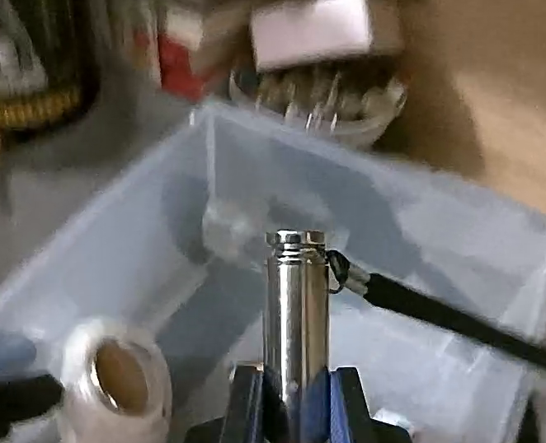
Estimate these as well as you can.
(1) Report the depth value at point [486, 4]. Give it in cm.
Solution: 27.2 centimeters
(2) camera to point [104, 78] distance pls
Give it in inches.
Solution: 11.8 inches
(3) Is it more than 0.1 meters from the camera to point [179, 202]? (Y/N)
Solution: Y
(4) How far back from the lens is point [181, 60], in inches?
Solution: 11.4 inches
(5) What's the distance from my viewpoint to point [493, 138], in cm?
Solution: 32.1 centimeters
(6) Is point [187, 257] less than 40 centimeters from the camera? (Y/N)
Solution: Y
